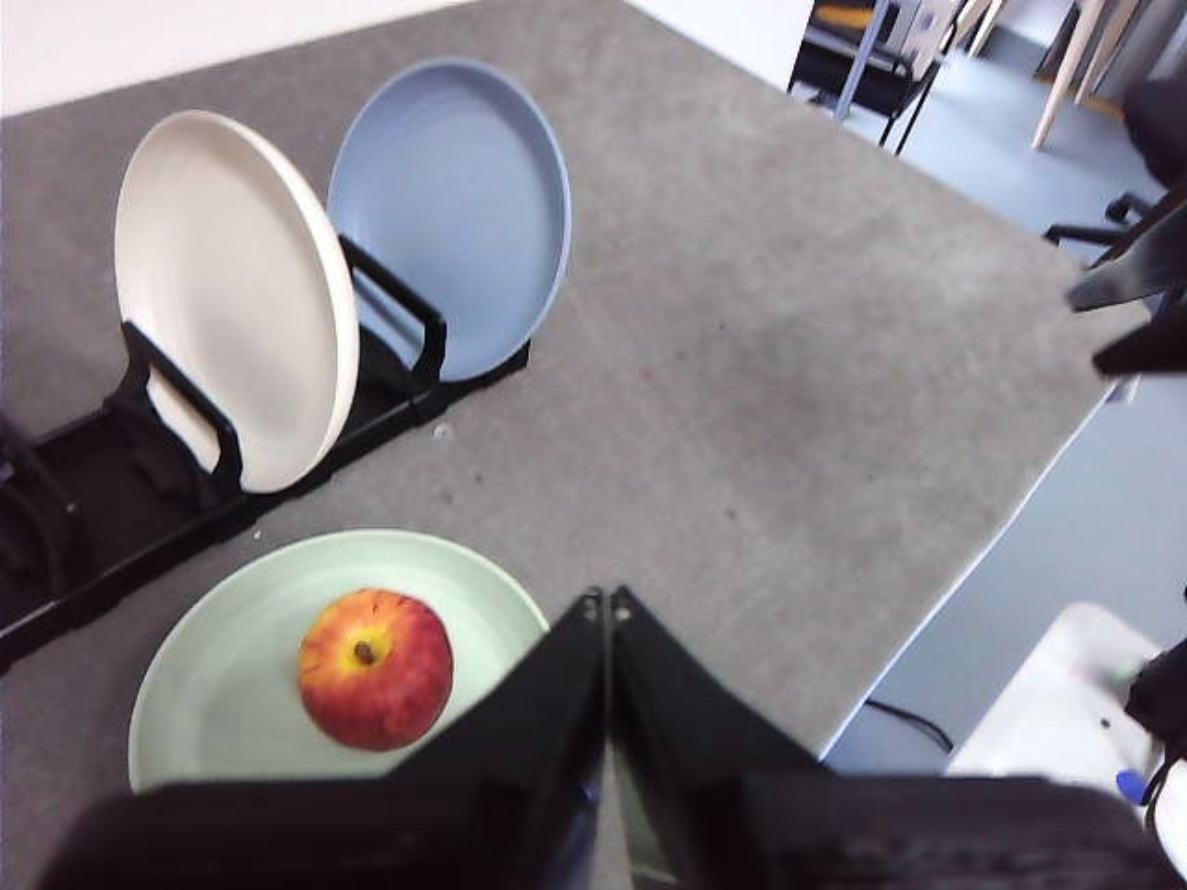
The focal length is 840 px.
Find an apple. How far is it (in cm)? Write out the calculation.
Location: (377, 657)
Edges: (375, 588), (375, 750)
Span in pixels = 750 - 588 = 162 px
Actual span ~ 7.0 cm
Distance = focal length * actual span / span in pixels = 840 * 7.0 / 162 = 36.3 cm
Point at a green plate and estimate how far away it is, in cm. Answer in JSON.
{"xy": [219, 712], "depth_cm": 41.8}
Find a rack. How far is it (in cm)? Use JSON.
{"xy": [108, 501], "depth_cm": 47.5}
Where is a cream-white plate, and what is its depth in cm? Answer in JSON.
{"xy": [232, 273], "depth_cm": 47.5}
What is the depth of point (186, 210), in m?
0.476
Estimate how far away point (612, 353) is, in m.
0.628
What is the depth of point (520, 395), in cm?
58.5
